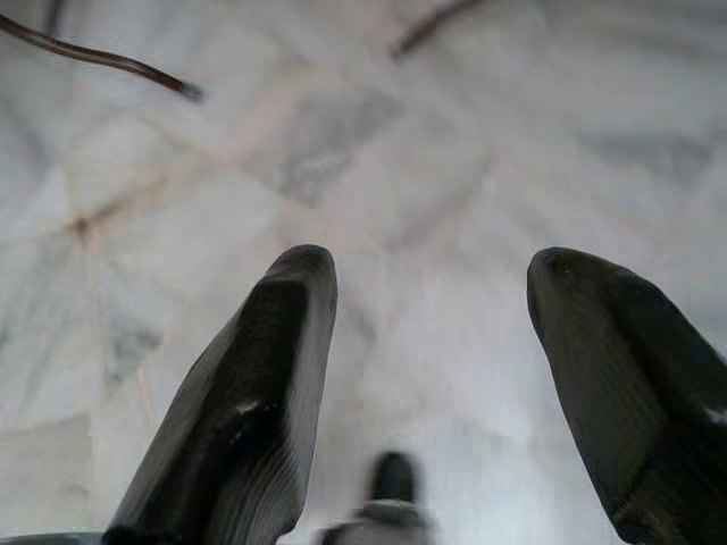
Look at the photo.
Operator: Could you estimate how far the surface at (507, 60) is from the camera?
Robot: 82.8 cm.
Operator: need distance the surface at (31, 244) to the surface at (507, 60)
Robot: 91.0 cm.
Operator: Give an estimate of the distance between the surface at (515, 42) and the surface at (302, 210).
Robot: 50.5 cm.
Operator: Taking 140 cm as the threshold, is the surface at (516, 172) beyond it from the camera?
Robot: No.
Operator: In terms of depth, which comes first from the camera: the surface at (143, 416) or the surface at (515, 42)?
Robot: The surface at (143, 416).
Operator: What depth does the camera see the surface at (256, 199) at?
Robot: 77.7 cm.
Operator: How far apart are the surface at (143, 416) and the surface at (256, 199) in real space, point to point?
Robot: 38.0 cm.
